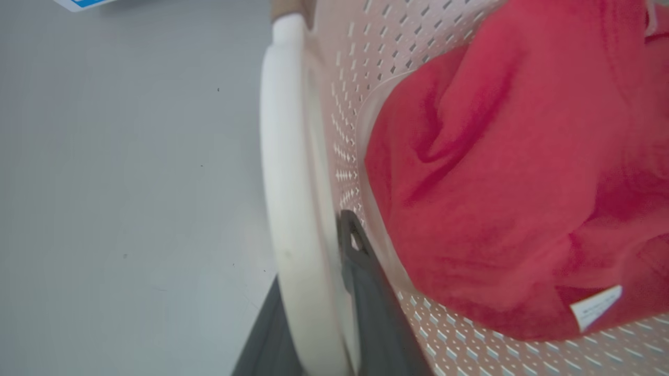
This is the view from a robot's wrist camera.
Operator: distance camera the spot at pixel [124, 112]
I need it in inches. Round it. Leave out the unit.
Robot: 12
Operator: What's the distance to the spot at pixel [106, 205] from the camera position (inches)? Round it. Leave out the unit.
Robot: 12
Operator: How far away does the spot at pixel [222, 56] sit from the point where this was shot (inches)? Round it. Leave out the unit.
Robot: 12
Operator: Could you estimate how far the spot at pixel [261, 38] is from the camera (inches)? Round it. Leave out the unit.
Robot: 11
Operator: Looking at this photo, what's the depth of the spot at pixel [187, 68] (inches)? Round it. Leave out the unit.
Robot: 12
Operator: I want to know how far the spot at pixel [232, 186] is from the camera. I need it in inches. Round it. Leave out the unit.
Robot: 12
